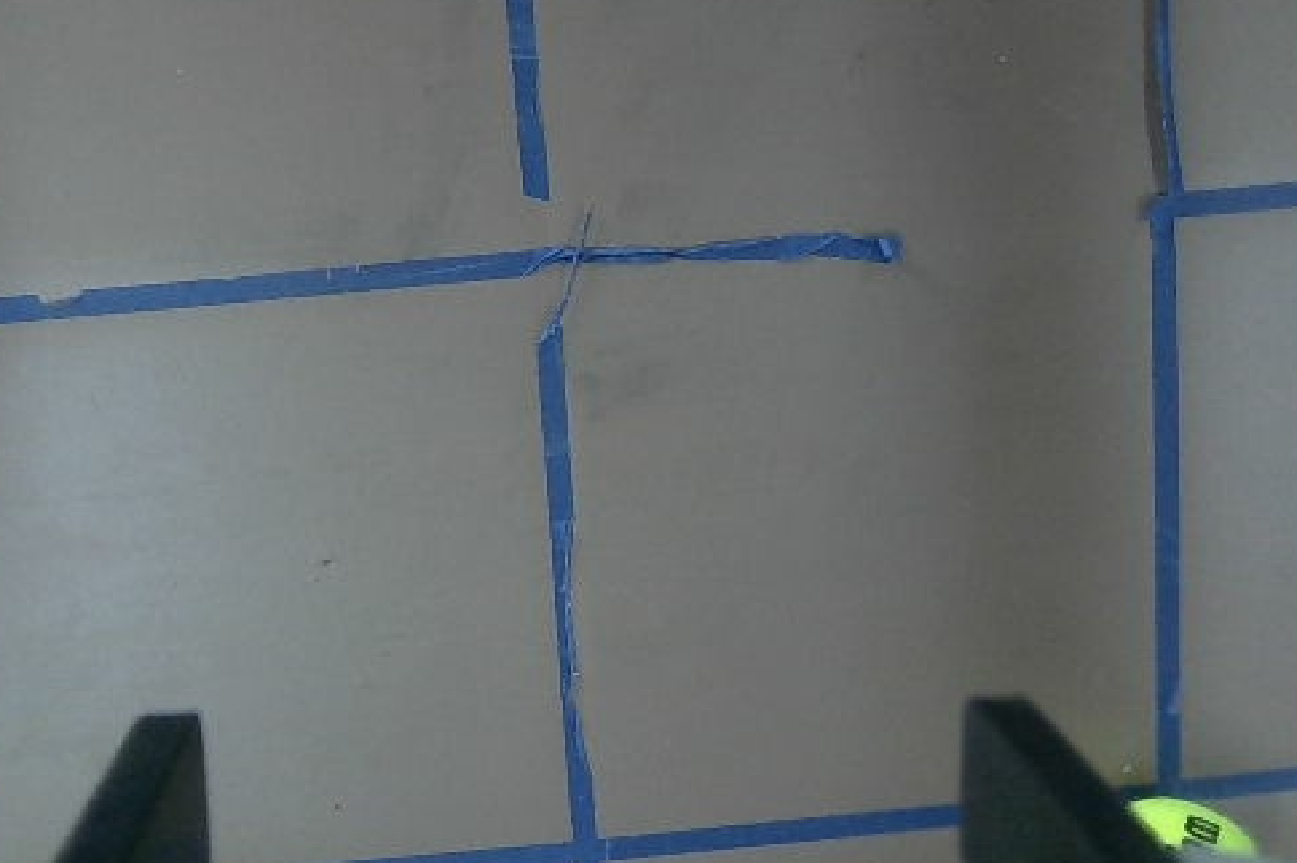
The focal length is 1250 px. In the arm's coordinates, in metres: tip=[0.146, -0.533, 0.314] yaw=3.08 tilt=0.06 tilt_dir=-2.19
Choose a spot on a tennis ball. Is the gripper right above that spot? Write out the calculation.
Tennis ball: at (1217, 832)
Where the gripper would land: (496, 393)
Offset right in the image ≈ 0.264 m
Offset up in the image ≈ -0.167 m
Image right, in the arm's axes = (cos(yaw), sin(yaw)) = (cos(3.08), sin(3.08)) = (-0.998, 0.062)
Image up, in the arm's axes = (-sin(yaw), cos(yaw)) = (-0.062, -0.998)
Move = offset right · image right + offset up · image up = 0.264 · (-0.998, 0.062) + (-0.167) · (-0.062, -0.998) = (-0.253, 0.183) m
Goal = tip + move = (0.146, -0.533) + (-0.253, 0.183) = (-0.107, -0.350) m
Distance to move = √((-0.253)² + 0.183²) = 0.312 m
Lined up (within 0.02 m)? 0.312 ≥ 0.02, so no
